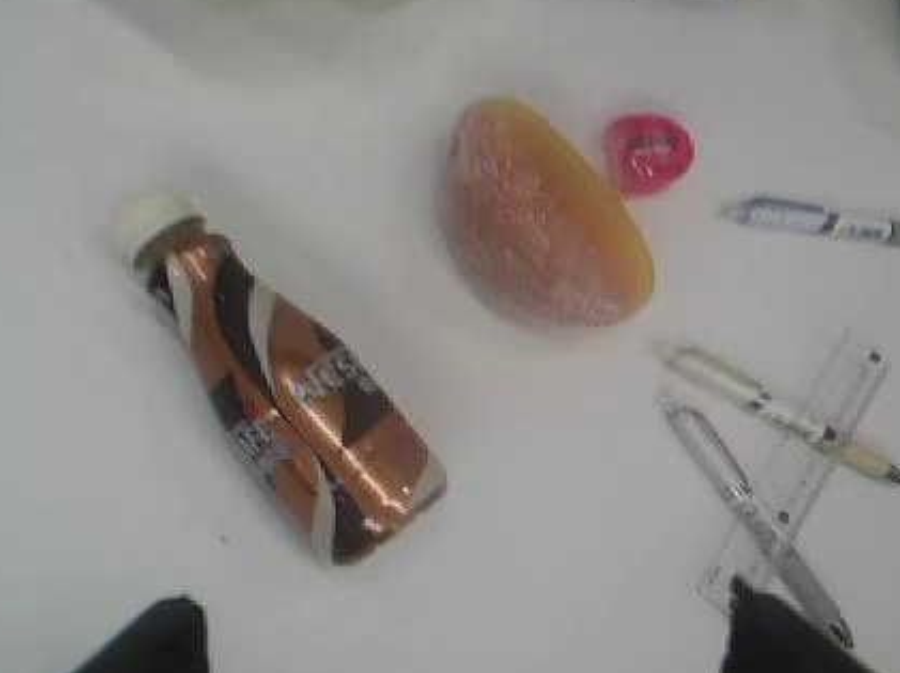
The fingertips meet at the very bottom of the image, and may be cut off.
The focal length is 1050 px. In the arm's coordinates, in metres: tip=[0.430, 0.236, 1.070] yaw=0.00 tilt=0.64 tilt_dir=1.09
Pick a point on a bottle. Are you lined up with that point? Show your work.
Bottle: at (289, 400)
Going straight down, the gripper lands at: (194, 611)
Error right in the image: about 0.024 m
Error up in the image: about 0.075 m
Image right, in the arm's axes = (cos(yaw), sin(yaw)) = (cos(0.00), sin(0.00)) = (1.000, 0.000)
Image up, in the arm's axes = (-sin(yaw), cos(yaw)) = (0.000, 1.000)
Move = error right * image right + error up * image up = 0.024 * (1.000, 0.000) + 0.075 * (0.000, 1.000) = (0.024, 0.075) m
Target = tip + move = (0.430, 0.236) + (0.024, 0.075) = (0.454, 0.311) m
Length of the move = sqrt(0.024^2 + 0.075^2) = 0.079 m
Lined up (within 0.02 m)? 0.079 >= 0.02, so no
